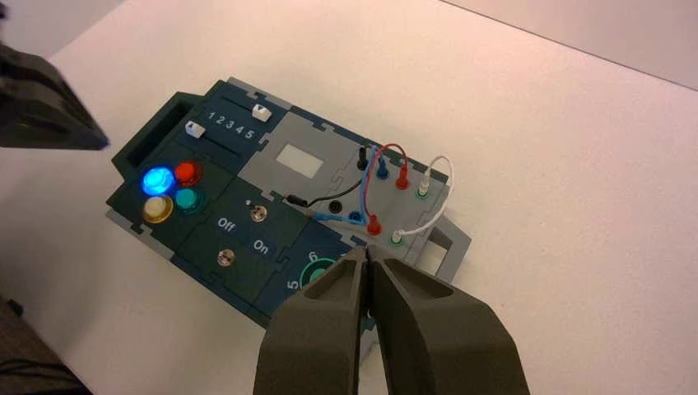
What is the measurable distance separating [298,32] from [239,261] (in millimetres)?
422

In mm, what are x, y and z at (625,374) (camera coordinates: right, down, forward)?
(279, 173, 344)

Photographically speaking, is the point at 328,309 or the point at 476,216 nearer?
the point at 328,309

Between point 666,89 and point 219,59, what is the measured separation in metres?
0.661

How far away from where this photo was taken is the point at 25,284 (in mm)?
441

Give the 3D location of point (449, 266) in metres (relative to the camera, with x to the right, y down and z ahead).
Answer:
(0.098, 0.062, 0.326)

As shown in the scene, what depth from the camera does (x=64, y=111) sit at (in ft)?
0.841

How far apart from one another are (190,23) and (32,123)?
44.9 centimetres

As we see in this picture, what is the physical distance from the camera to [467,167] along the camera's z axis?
1.487 feet

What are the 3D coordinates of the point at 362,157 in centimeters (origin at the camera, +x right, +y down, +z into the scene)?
(1.9, -4.3, 36.1)

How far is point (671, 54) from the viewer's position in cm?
46.4

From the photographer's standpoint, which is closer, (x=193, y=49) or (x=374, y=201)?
(x=374, y=201)

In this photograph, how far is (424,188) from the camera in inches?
13.46

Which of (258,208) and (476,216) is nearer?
(258,208)

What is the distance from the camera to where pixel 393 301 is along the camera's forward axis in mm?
94

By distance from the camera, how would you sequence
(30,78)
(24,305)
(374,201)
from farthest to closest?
(24,305) > (374,201) > (30,78)

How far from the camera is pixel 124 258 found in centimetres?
44.2

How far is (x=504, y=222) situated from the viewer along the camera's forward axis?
0.418m

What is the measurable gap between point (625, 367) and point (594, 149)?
0.846 ft

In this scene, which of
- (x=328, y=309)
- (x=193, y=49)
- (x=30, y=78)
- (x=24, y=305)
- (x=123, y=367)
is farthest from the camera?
(x=193, y=49)

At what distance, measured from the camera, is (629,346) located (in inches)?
13.90

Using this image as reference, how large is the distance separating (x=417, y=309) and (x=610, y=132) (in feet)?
1.689

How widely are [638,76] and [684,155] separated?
13.2 centimetres
